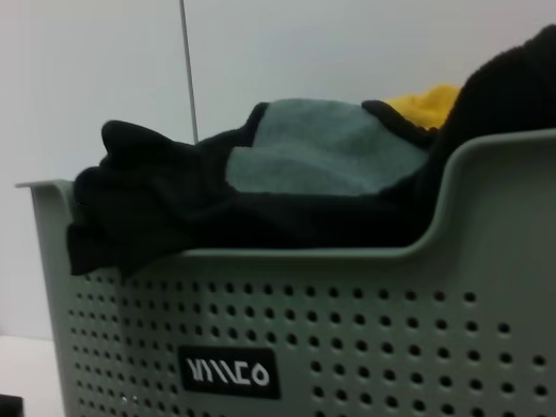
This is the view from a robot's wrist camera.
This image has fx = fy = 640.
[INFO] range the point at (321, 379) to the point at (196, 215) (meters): 0.086
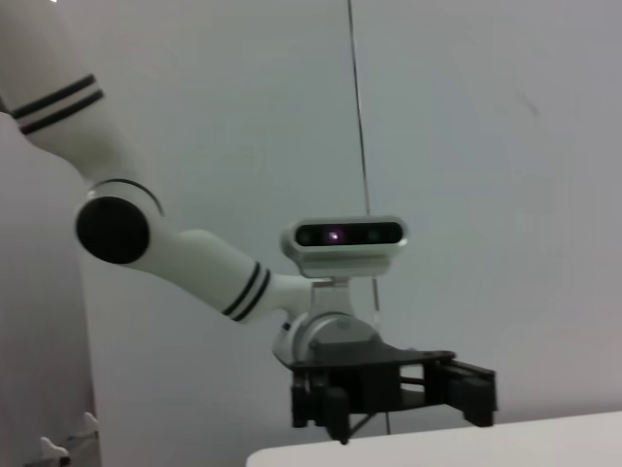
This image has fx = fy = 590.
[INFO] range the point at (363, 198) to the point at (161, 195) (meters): 0.278
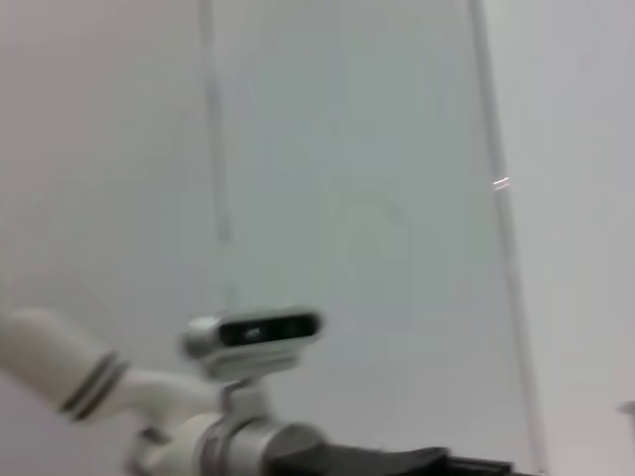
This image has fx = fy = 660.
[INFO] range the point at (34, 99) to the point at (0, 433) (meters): 0.400
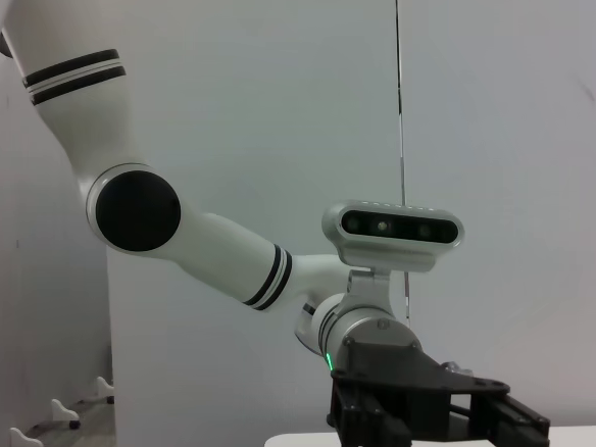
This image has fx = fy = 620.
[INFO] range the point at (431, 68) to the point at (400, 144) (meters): 0.104
